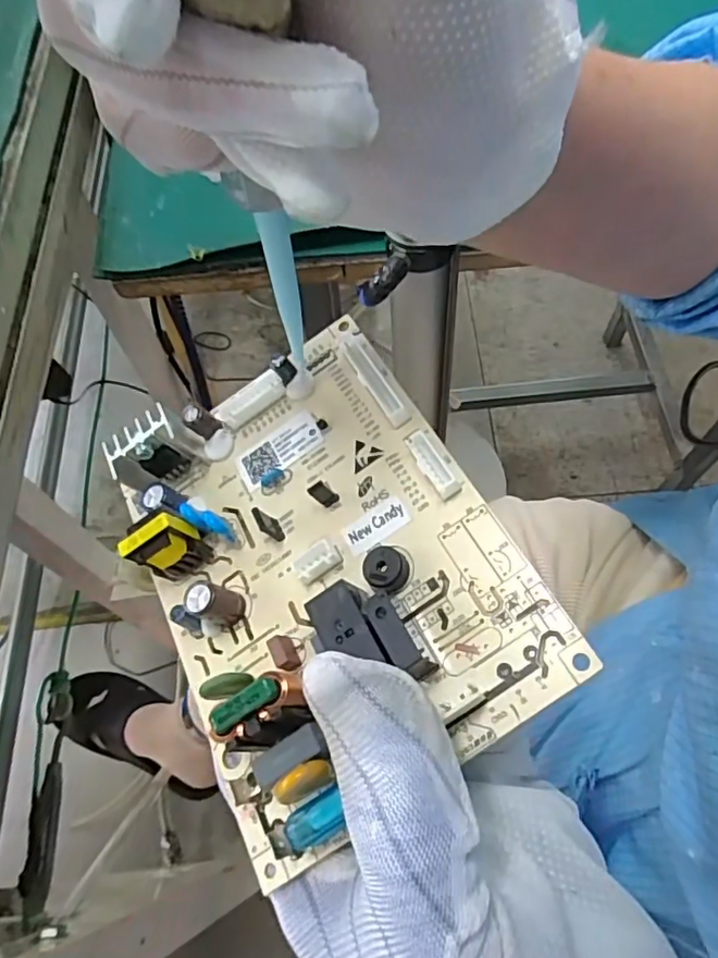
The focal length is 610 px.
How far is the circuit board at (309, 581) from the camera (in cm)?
17.4
